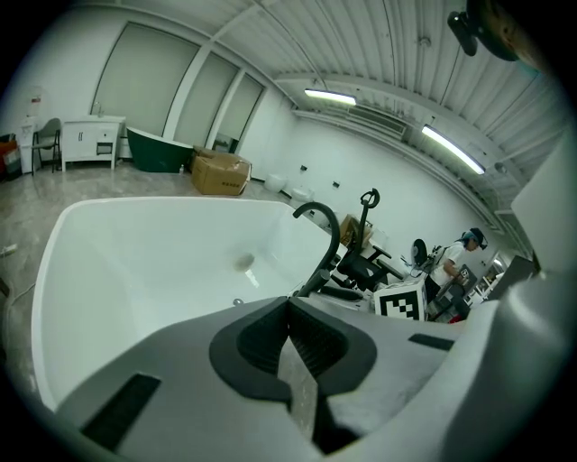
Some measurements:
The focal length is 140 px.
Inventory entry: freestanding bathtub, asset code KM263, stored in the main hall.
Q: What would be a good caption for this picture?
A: Gripper's view beside a tub in a bright workspace
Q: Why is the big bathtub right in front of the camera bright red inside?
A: It isn't red; it's white.
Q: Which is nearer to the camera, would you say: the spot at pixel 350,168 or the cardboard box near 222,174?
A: The cardboard box near 222,174.
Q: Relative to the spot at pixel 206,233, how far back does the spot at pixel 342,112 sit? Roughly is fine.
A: 1.8 m.
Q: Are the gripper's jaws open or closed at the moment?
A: They look closed, or nearly so.
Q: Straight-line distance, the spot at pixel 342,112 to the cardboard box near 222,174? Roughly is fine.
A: 3.2 m.
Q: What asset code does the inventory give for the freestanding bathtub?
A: The freestanding bathtub's asset code is KM263.
